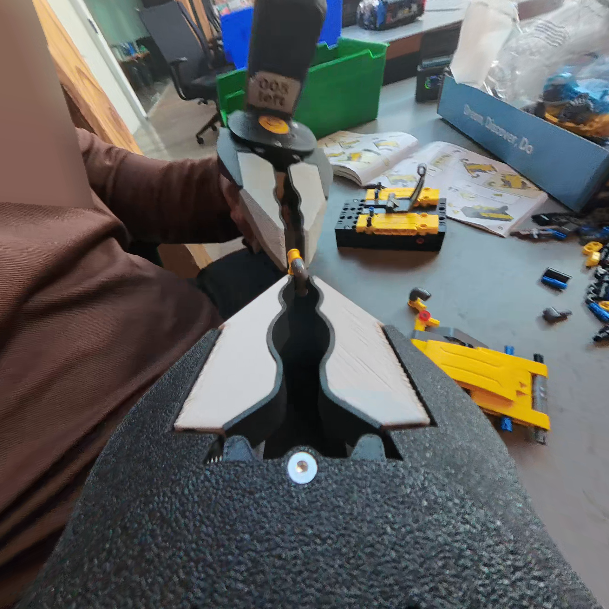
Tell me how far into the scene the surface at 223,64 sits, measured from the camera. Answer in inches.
109.8

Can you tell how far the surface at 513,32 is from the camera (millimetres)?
268

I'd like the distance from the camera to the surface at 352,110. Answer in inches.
18.4

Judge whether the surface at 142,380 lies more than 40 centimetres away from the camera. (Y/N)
N

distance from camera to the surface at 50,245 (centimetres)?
18.3

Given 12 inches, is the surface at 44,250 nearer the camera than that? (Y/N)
Y

